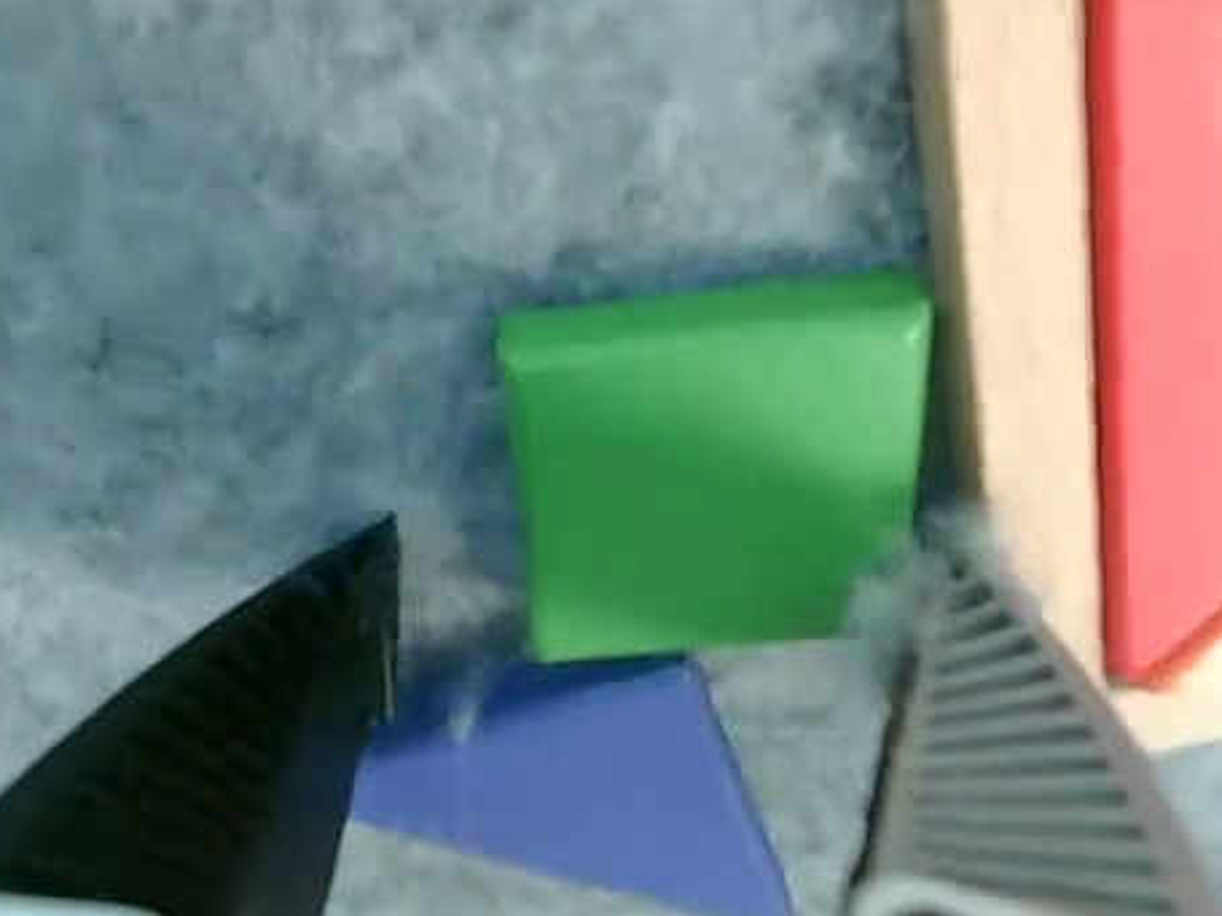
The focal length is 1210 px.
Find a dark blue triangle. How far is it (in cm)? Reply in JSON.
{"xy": [589, 780], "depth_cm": 12.6}
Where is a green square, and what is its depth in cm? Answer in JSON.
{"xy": [710, 466], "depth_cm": 10.5}
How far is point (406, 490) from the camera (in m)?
0.118
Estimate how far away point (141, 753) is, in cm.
9.3
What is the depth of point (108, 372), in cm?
11.1
